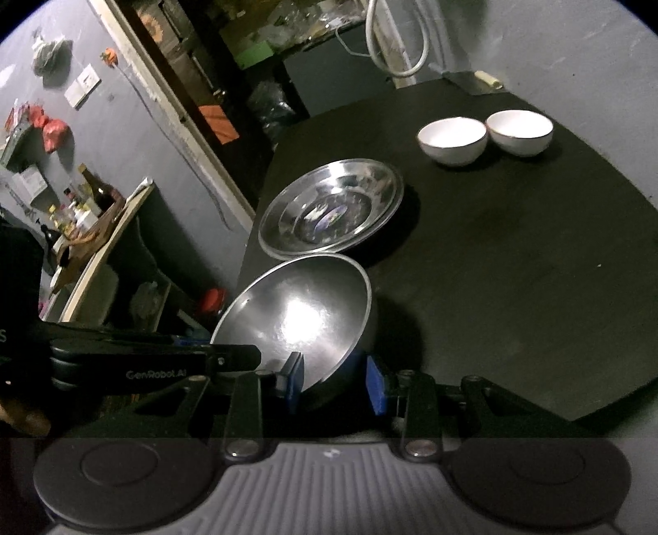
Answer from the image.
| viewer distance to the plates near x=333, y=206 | 35 centimeters |
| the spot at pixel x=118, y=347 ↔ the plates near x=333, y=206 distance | 28 centimeters |
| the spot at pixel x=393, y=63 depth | 75 centimeters |
